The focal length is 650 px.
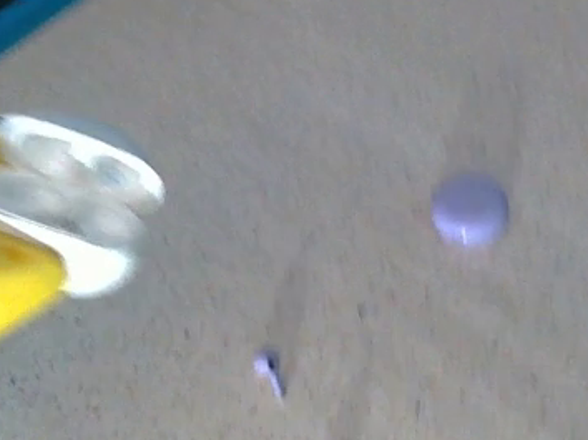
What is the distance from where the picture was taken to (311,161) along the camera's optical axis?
1.614 ft

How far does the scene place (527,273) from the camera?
406 mm

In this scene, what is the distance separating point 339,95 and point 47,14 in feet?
1.157

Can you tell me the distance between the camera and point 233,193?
487 millimetres

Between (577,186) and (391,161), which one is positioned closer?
(577,186)

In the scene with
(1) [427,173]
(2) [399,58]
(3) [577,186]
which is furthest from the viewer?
(2) [399,58]

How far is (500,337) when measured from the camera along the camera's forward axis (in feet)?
1.258

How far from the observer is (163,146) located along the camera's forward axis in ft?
1.738

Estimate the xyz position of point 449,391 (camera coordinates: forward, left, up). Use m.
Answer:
(0.370, -0.090, -0.099)

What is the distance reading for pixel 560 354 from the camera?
37.2 cm

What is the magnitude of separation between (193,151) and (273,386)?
21.5 cm

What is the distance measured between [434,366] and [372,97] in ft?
0.753

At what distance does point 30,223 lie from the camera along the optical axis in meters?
0.181

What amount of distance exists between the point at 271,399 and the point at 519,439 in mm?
143

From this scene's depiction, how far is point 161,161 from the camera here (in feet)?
1.706

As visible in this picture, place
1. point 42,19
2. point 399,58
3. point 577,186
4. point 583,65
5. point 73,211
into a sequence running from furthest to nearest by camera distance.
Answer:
point 42,19
point 399,58
point 583,65
point 577,186
point 73,211

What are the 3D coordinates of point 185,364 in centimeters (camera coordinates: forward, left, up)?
(41.0, 7.0, -9.3)

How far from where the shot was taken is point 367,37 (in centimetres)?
56.1

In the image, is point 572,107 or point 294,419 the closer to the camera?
point 294,419

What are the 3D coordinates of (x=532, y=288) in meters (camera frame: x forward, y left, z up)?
(0.399, -0.147, -0.042)

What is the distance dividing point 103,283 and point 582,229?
1.074 feet

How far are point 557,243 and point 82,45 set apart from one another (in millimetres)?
464

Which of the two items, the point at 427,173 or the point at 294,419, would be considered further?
the point at 427,173
